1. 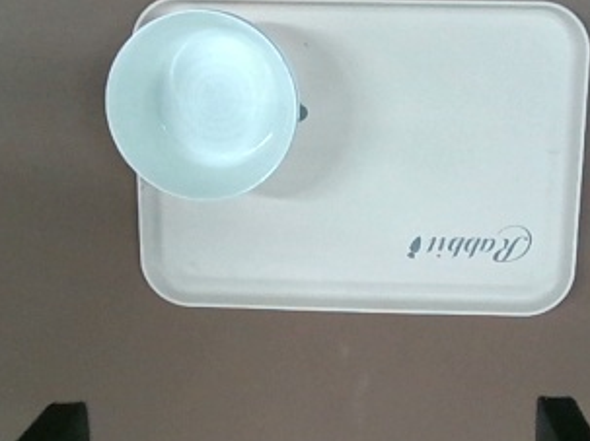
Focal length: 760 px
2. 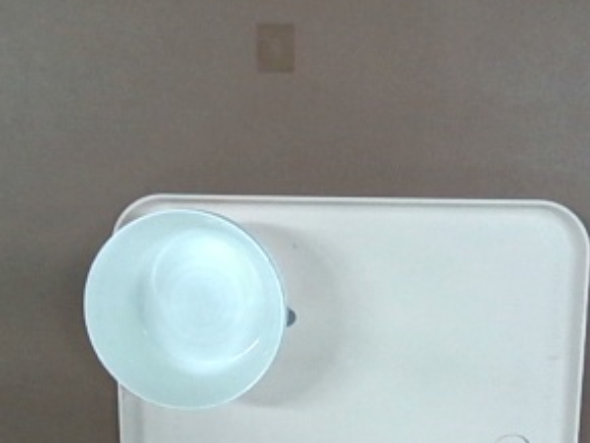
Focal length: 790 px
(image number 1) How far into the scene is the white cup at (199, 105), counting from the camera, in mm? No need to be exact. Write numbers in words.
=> five hundred five millimetres
